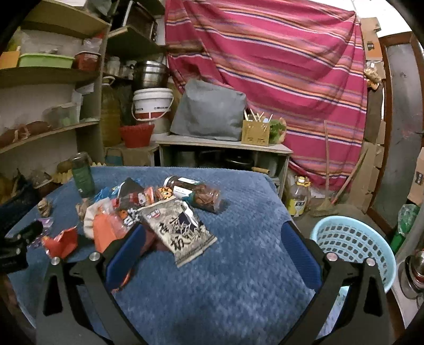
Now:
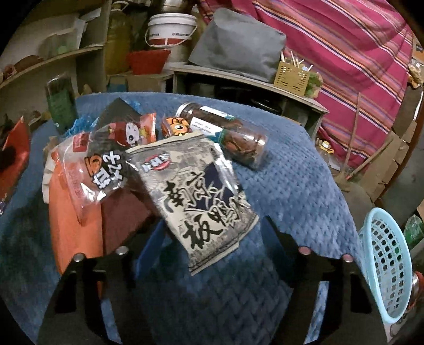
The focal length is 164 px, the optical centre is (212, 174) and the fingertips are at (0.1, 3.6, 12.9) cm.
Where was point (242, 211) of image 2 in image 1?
[203, 235]
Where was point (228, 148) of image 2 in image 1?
[197, 202]
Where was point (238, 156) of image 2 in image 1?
[204, 206]
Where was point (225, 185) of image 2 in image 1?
[191, 222]
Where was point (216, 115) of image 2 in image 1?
[188, 183]
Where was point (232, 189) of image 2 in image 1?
[195, 224]
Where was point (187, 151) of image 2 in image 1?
[168, 207]
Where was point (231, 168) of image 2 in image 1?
[194, 214]
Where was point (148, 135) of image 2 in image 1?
[149, 199]
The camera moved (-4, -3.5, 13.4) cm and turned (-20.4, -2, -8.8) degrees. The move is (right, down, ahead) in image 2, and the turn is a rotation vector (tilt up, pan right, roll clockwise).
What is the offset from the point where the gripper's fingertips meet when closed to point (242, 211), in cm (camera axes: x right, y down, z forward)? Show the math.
Match in image 1: (203, 235)
Lens distortion: small
Without the rotation = (203, 235) rotated by (20.4, 2, 8.8) degrees = (205, 173)
Shift in y = 173 - 211 = -38 px
Pixels from centre = 173 - 174 = -1 px
Depth = (focal length * move down - pixels from centre * move ahead) / shift = (164 * (-3.5) - (-1) * 13.4) / (-38) = (-574 - (-13.4)) / (-38) = -560.6 / (-38) = 14.8 cm
Right of the camera ≈ 2.8 cm
Down from the camera ≈ 3.5 cm
From the fingertips = (right, down, depth) - fingertips = (2.8, 3.5, 14.8) - (0.1, 3.6, 12.9) = (2.7, -0.1, 1.9) cm
If I closed now, would that point be between the fingertips? no
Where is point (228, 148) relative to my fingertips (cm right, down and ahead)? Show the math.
Match in image 1: (197, 202)
Lens distortion: small
Without the rotation = (197, 202) rotated by (20.4, 2, 8.8) degrees = (203, 141)
Shift in x = 203 - 228 = -25 px
Pixels from centre = 203 - 212 = -9 px
Depth = (focal length * move right - pixels from centre * move ahead) / shift = (164 * (-4) - (-9) * 13.4) / (-25) = (-656 - (-120.6)) / (-25) = -535.4 / (-25) = 21.4 cm
Right of the camera = (x - centre x) * depth / focal length = (228 - 212) * 21.4 / 164 = 2.1 cm
Down from the camera = (y - centre y) * depth / focal length = (148 - 174) * 21.4 / 164 = -3.4 cm
From the fingertips = (right, down, depth) - fingertips = (2.1, -3.4, 21.4) - (0.1, 3.6, 12.9) = (2.0, -7.0, 8.5) cm
If I closed now, would that point be between the fingertips? no
